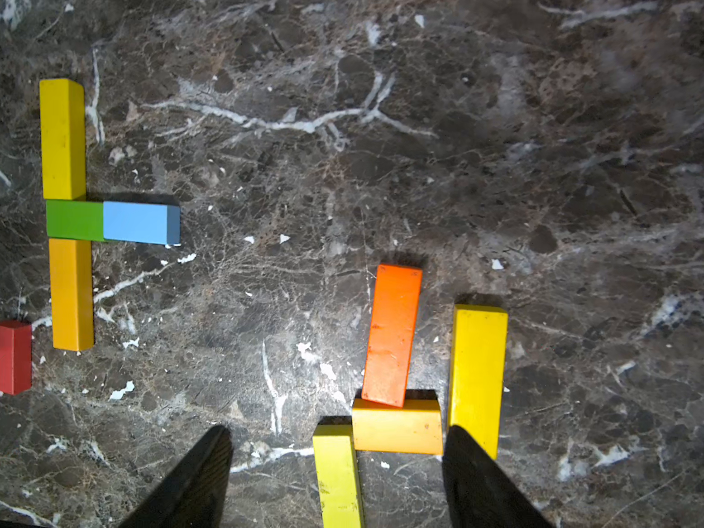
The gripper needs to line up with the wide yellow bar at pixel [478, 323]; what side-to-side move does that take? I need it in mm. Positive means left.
-90

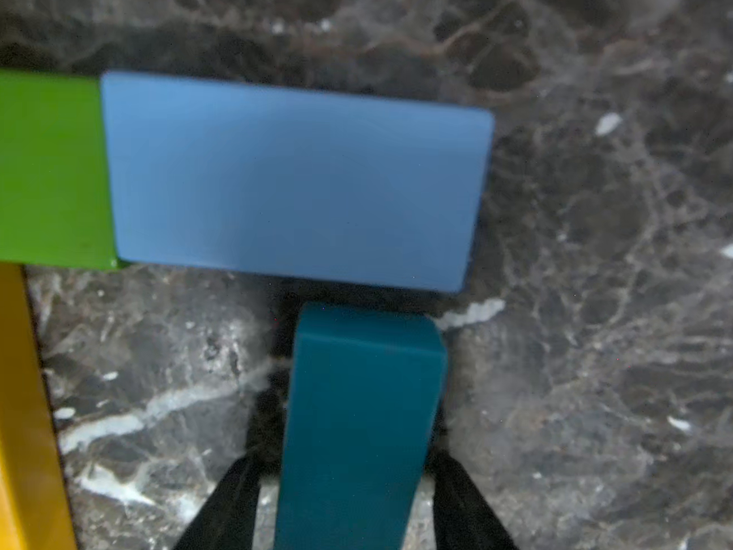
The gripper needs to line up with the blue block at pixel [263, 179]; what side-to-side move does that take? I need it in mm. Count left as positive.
+13

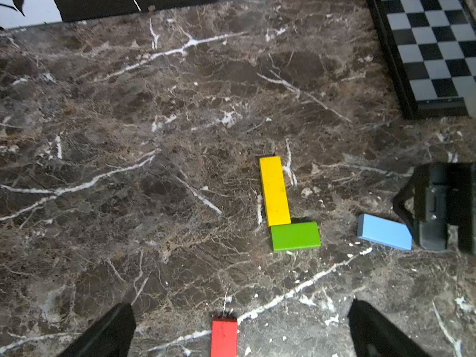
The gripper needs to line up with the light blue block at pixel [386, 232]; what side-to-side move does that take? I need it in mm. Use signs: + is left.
-189

